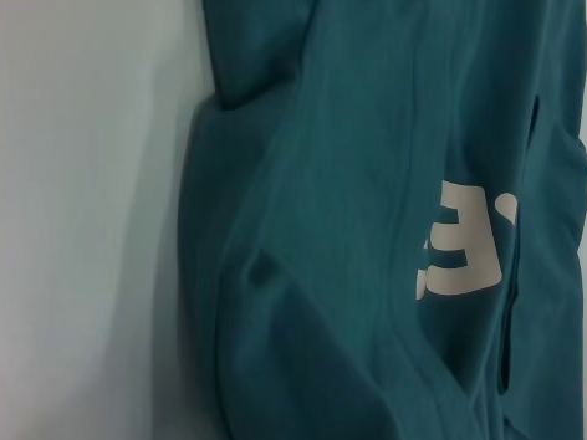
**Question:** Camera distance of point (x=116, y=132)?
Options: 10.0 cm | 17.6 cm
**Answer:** 17.6 cm

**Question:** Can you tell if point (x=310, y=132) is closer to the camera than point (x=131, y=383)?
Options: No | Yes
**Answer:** No

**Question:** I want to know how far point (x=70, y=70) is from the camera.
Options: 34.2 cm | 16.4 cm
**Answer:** 16.4 cm

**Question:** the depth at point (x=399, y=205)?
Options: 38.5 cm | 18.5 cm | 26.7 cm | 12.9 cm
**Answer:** 26.7 cm

